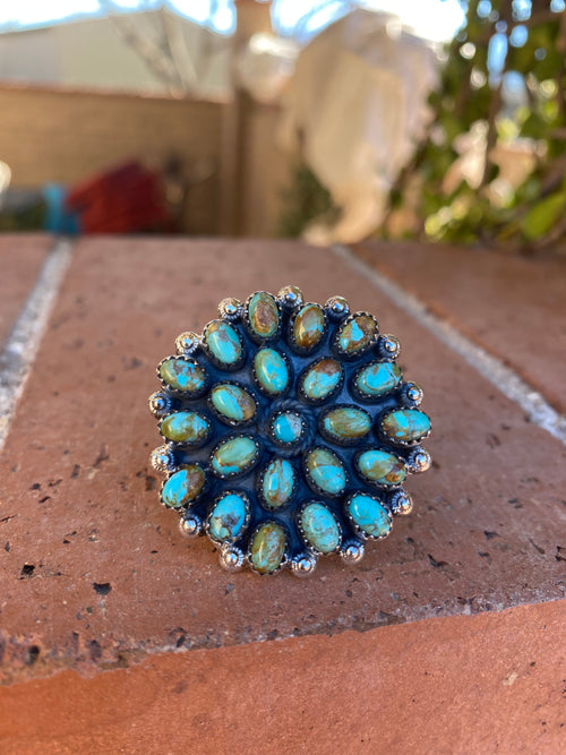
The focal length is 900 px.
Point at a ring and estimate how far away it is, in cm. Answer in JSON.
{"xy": [288, 432], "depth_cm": 13.4}
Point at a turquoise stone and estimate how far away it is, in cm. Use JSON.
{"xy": [277, 482], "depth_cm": 13.4}
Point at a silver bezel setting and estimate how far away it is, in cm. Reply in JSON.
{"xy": [251, 545], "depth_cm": 13.3}
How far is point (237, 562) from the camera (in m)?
0.132
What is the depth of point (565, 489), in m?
0.144
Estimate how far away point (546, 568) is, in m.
0.134
